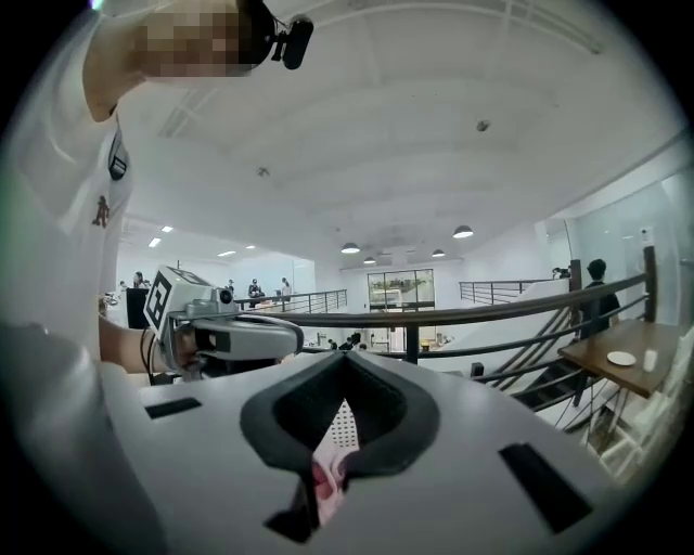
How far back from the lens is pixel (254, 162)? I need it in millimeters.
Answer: 2567 mm
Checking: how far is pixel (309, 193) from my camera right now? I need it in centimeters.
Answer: 389.1 cm
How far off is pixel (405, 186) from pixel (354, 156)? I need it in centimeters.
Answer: 155.4 cm
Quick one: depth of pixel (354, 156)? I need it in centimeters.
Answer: 281.1 cm
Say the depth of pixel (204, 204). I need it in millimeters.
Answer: 2143 mm
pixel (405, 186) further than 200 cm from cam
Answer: yes
